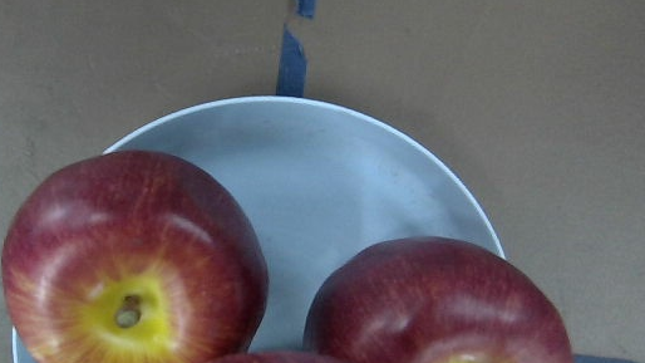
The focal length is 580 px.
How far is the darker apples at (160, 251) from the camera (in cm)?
16.1
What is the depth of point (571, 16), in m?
0.206
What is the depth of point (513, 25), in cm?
20.6
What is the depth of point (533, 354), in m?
0.159
